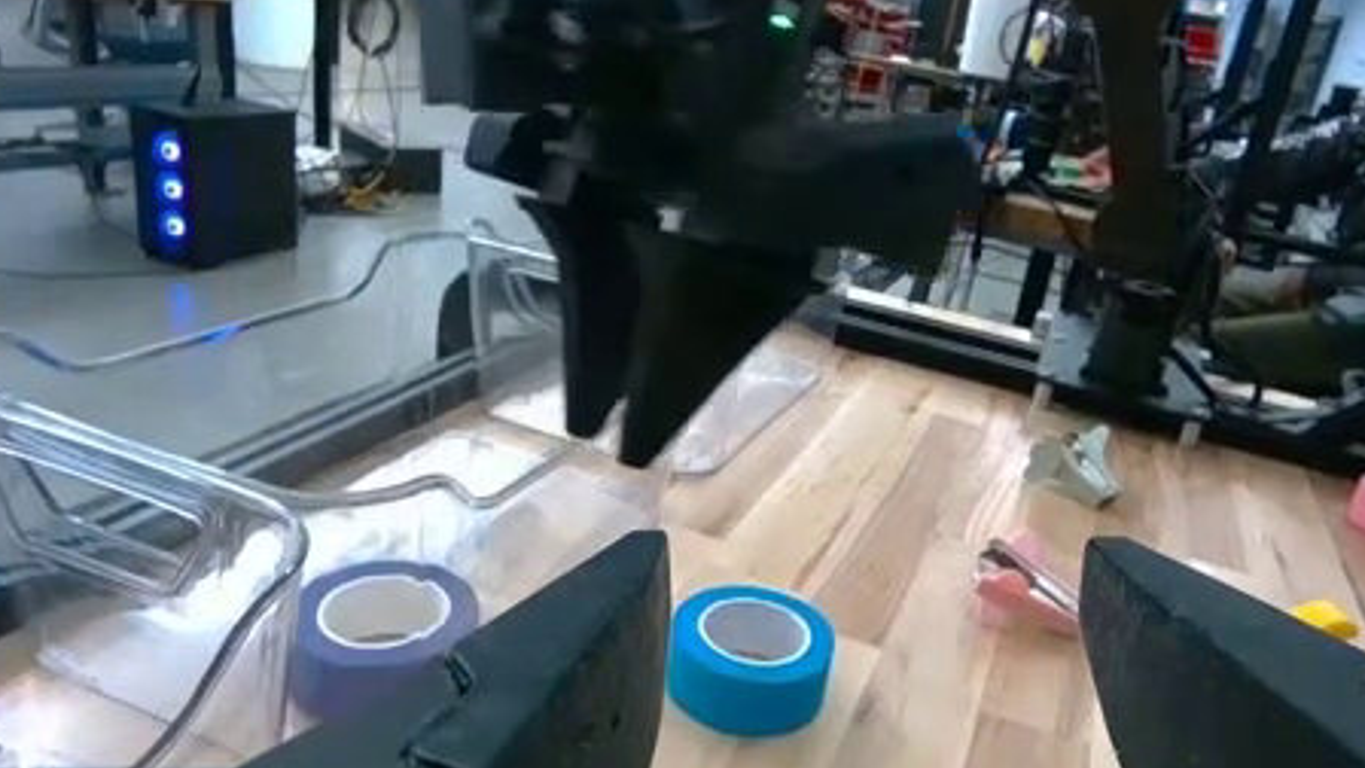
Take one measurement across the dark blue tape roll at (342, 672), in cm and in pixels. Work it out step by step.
Real size ≈ 6.3 cm
Opposite edges: (287, 675), (450, 573)
Size in pixels = √((450 - 287)² + (675 - 573)²) = 192 px
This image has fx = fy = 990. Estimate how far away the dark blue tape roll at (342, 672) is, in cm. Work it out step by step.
Depth = focal length × real size / size in pixels = 990 × 6.3 / 192 = 32.5 cm
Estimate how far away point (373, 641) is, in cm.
32.5
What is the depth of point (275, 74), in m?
4.466
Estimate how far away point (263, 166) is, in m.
3.464
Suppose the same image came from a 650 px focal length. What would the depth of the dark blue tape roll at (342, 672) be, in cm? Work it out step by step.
Depth = focal length × real size / size in pixels = 650 × 6.3 / 192 = 21.3 cm
